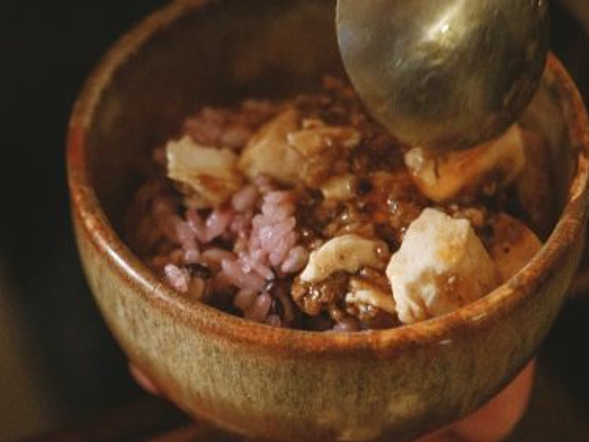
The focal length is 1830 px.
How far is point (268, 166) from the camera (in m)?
0.40
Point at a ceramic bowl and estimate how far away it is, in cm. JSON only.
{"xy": [265, 355], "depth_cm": 35.2}
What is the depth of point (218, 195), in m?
0.40
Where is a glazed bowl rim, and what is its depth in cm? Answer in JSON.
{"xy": [312, 339], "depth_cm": 35.0}
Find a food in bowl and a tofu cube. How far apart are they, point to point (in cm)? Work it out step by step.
Food in bowl: pixel (334, 213), depth: about 39.6 cm
Tofu cube: pixel (439, 267), depth: about 36.2 cm
Offset in the image plane: about 1.9 cm
Depth offset = 39.6 - 36.2 = 3.4 cm
Total distance = sqrt(offset in the image plane^2 + depth offset^2) = sqrt(1.9^2 + 3.4^2) = 3.9 cm
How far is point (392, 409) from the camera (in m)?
0.36
